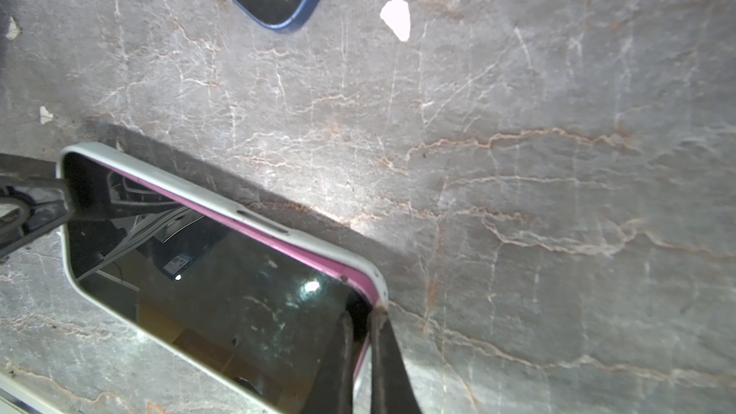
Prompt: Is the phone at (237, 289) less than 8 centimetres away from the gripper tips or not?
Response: yes

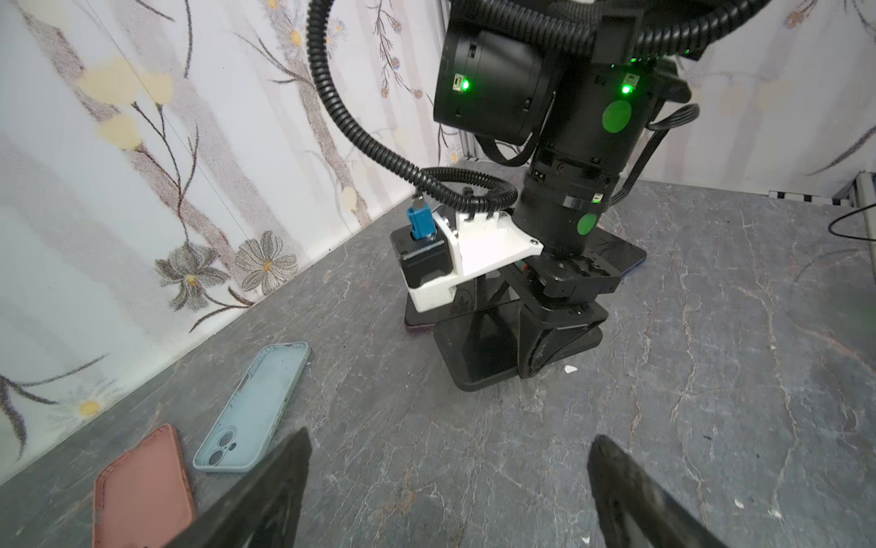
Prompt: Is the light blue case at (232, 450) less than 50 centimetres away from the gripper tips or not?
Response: yes

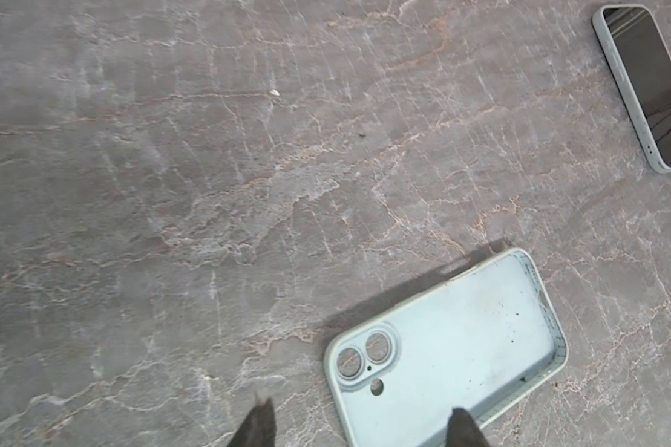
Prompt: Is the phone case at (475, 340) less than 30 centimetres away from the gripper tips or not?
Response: yes

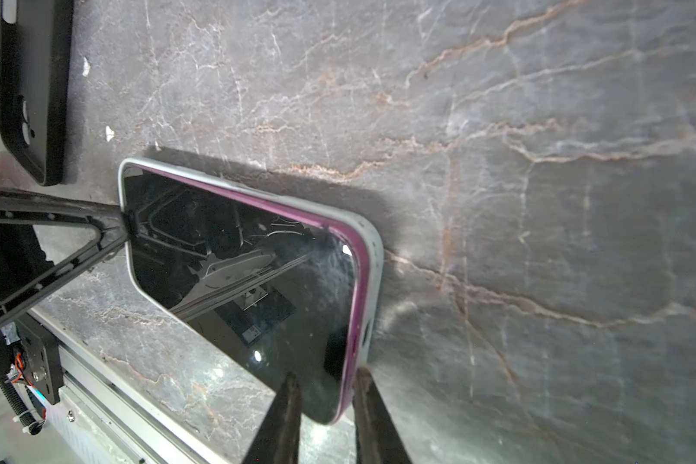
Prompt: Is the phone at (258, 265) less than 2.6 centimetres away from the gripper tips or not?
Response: no

